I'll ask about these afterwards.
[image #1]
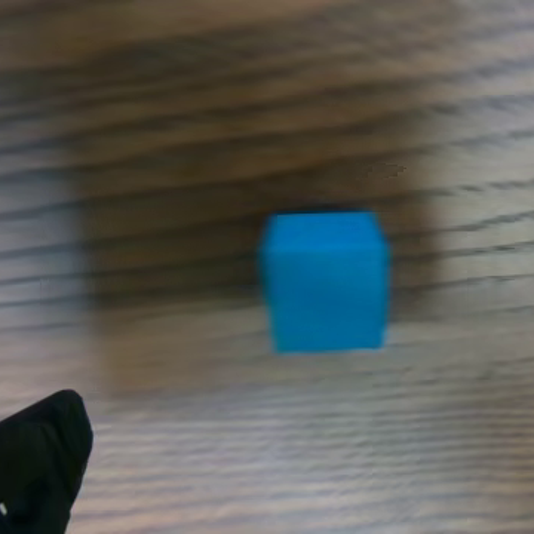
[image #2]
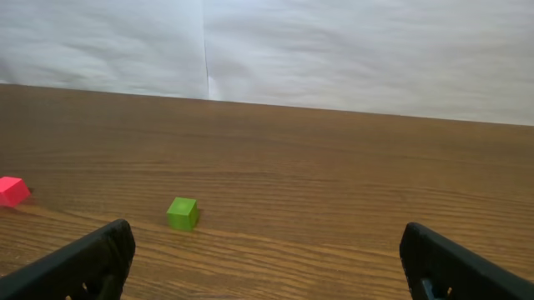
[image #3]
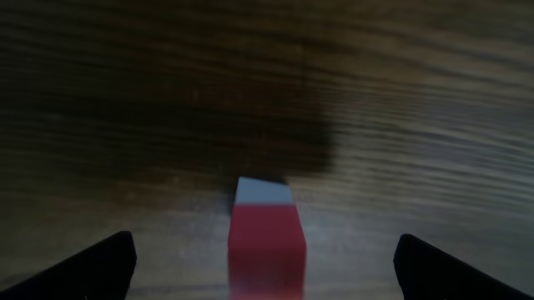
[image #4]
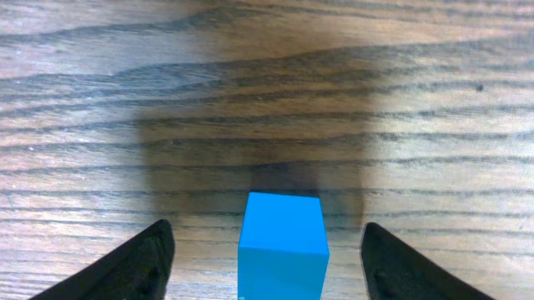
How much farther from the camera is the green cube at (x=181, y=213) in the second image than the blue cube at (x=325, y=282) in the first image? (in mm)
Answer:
198mm
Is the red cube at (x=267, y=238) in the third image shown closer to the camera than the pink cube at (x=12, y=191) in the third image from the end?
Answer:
yes
